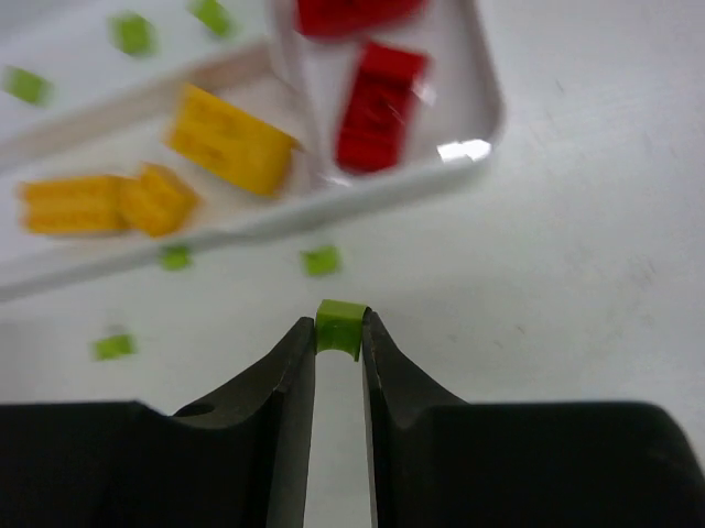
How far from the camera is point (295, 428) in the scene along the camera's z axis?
0.087 metres

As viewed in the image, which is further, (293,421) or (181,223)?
(181,223)

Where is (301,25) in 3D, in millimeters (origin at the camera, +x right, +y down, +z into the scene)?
(-27, -121, 217)

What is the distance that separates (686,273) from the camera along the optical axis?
0.662ft

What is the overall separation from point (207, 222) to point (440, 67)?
0.513 ft

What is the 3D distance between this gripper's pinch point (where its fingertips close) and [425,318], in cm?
9.6

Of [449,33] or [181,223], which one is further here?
[181,223]

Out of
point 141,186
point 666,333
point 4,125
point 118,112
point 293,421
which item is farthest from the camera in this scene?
point 4,125

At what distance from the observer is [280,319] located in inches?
10.08

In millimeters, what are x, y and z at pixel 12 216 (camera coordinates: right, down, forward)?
(-239, -36, 301)

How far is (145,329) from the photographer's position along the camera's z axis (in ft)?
0.922

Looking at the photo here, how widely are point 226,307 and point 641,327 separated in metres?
0.224

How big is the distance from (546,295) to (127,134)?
263 millimetres

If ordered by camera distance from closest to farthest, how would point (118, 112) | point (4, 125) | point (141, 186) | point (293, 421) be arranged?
point (293, 421) → point (141, 186) → point (118, 112) → point (4, 125)

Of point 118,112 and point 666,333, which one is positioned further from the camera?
point 118,112

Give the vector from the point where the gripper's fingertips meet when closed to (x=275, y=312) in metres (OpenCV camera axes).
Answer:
(-0.041, 0.008, 0.107)

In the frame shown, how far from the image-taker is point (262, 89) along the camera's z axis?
0.244 metres

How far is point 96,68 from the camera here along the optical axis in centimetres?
27.4

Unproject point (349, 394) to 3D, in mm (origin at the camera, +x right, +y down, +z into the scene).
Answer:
(-3, 73, 248)

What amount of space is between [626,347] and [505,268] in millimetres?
68

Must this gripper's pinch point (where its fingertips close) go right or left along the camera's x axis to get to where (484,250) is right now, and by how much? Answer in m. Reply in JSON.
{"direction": "right", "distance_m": 0.072}

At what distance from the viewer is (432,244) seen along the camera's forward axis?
23.1cm

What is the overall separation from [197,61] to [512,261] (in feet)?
0.696

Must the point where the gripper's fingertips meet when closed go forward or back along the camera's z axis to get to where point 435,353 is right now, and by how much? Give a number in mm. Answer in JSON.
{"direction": "forward", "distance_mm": 85}

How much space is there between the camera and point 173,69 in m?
0.259

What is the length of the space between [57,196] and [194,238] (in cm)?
9.4

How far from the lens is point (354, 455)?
25.0 centimetres
